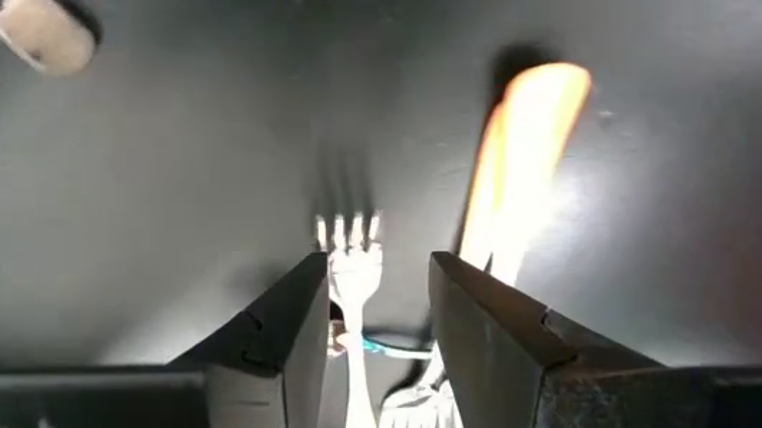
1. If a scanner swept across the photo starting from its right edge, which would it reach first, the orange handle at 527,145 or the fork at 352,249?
the orange handle
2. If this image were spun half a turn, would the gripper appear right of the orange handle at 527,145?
yes
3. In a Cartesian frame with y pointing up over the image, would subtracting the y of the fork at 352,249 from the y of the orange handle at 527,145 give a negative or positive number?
positive
